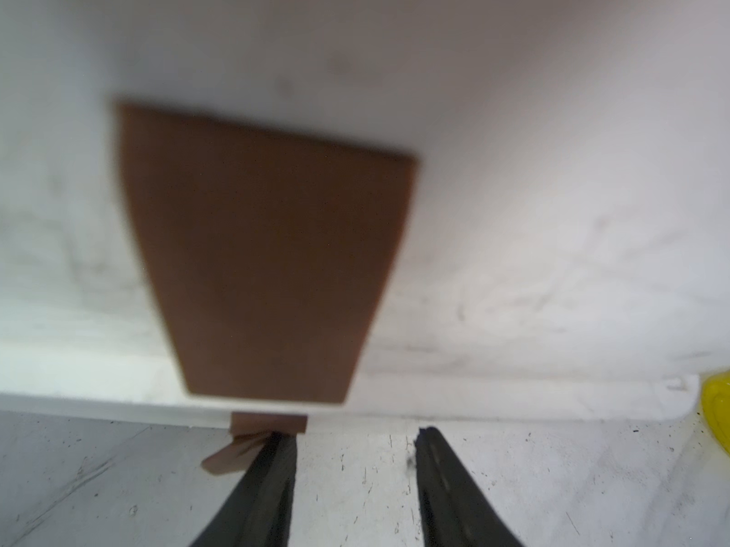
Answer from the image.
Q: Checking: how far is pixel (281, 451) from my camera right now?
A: 0.082m or so.
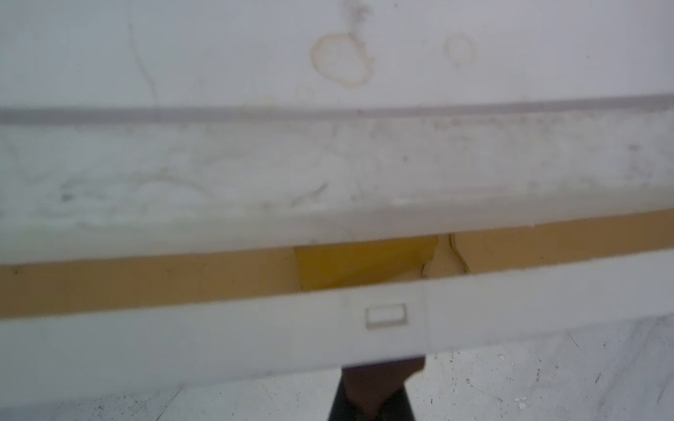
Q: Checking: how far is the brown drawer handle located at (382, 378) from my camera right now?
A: 0.081m or so.
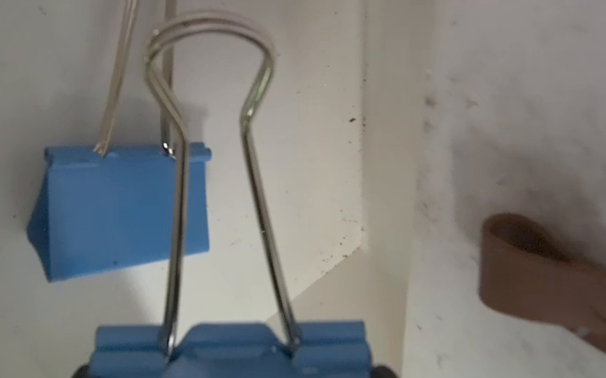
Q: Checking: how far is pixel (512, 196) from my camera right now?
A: 0.116m or so.
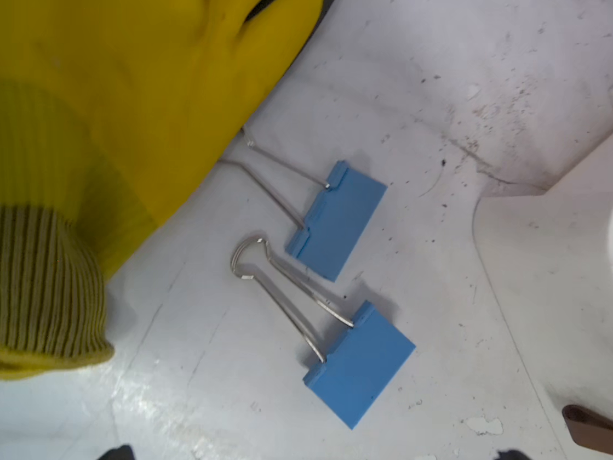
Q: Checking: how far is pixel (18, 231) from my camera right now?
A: 0.117m or so.
